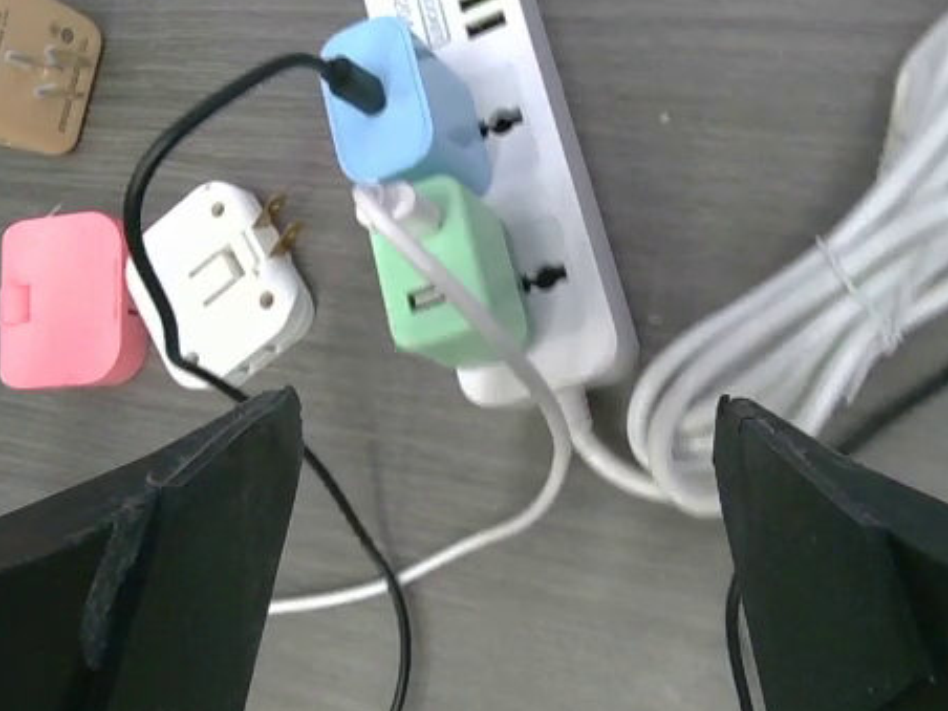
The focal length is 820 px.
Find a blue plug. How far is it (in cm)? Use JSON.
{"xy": [399, 99], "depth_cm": 20.7}
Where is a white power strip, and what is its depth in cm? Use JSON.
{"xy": [556, 194], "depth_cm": 23.5}
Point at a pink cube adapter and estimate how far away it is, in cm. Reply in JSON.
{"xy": [66, 330], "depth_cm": 30.2}
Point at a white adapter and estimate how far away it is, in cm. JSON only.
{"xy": [223, 284], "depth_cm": 28.6}
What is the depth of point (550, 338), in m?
0.230
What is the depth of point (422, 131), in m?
0.203
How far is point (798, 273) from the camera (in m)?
0.213
